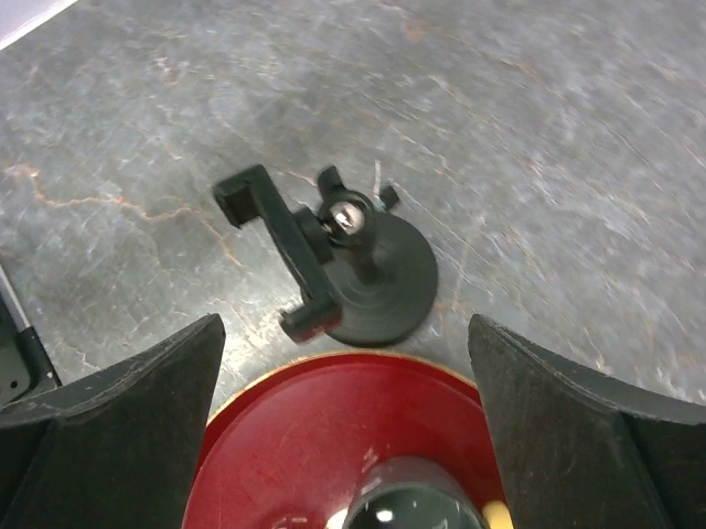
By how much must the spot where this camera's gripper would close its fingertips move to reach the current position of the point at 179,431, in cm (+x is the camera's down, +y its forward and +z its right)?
(2.2, -3.9, -4.2)

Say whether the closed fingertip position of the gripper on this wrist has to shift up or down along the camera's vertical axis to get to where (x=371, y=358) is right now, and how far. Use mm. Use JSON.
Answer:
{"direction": "down", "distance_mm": 49}

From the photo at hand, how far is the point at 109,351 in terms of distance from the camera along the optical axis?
366mm

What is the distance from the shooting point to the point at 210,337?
13.6 centimetres

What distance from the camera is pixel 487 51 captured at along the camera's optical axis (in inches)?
15.33

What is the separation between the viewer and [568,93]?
0.37m

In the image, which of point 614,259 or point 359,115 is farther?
point 359,115

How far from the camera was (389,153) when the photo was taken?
1.241 feet

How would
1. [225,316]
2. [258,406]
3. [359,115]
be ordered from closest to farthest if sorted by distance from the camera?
[258,406] → [225,316] → [359,115]

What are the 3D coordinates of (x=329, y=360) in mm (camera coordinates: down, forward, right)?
(72, 326, -16)

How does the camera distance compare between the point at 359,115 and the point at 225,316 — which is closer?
the point at 225,316

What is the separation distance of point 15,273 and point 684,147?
0.59 metres

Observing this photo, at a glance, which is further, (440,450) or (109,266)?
(109,266)

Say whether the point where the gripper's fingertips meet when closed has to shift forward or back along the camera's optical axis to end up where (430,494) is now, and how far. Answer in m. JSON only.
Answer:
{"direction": "forward", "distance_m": 0.088}

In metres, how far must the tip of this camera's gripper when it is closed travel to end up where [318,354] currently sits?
0.18

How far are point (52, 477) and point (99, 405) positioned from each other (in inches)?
0.58

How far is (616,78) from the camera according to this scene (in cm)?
37.2

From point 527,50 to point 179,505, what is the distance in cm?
42.8

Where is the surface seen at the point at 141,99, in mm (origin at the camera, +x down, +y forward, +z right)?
(-162, 417, -204)

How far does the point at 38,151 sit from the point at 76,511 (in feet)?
1.51

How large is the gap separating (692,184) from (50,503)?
44.0 centimetres

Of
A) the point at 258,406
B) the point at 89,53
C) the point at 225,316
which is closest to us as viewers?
the point at 258,406

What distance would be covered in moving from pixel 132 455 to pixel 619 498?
0.09 meters

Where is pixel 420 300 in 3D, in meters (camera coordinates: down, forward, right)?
(0.027, 0.335, 0.054)

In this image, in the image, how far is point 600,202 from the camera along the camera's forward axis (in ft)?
1.15

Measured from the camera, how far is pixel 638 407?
0.232 ft

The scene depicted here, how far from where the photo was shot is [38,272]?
389 millimetres
